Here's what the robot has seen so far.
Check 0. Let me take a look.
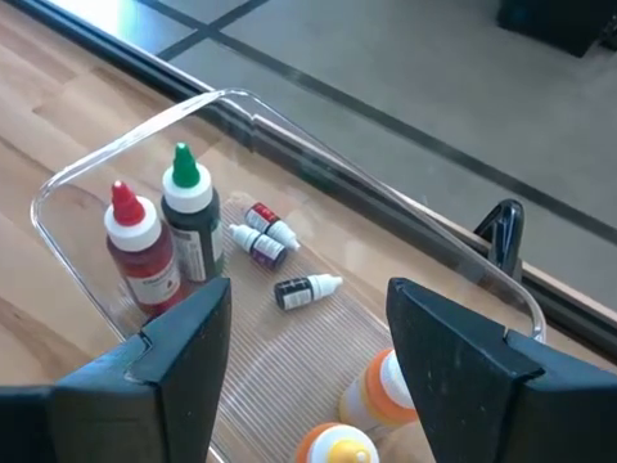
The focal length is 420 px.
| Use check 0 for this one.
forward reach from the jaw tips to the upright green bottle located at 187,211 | 133 mm. |
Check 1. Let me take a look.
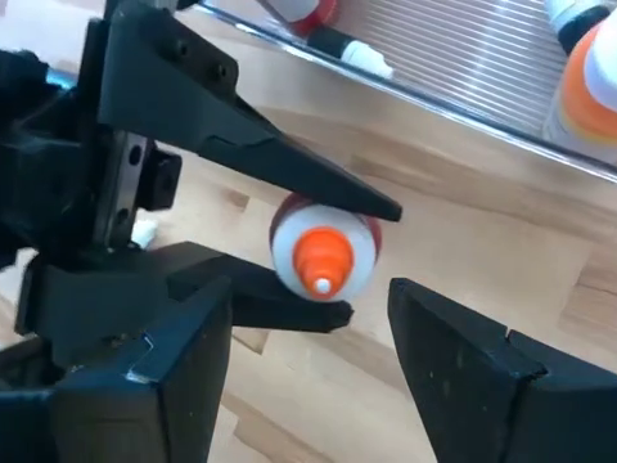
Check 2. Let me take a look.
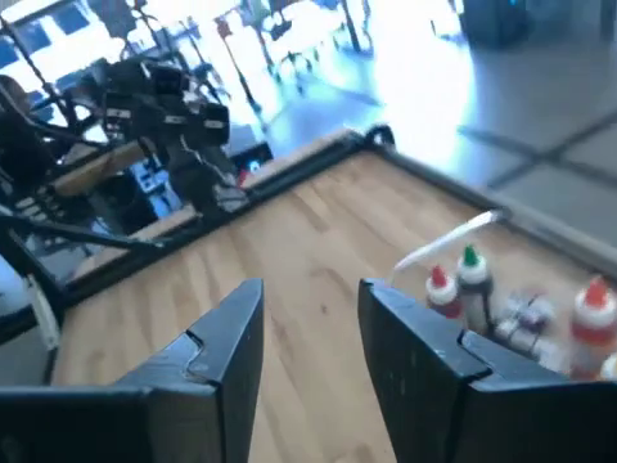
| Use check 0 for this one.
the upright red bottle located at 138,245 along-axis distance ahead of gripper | 109 mm. |
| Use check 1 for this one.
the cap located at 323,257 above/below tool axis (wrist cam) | 12 mm up. |
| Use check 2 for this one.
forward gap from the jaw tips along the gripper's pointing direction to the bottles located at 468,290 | 276 mm. |
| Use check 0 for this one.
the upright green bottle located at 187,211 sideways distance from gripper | 64 mm to the left. |
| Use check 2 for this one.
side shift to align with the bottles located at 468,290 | 179 mm to the right. |
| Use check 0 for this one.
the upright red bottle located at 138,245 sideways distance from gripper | 85 mm to the left. |
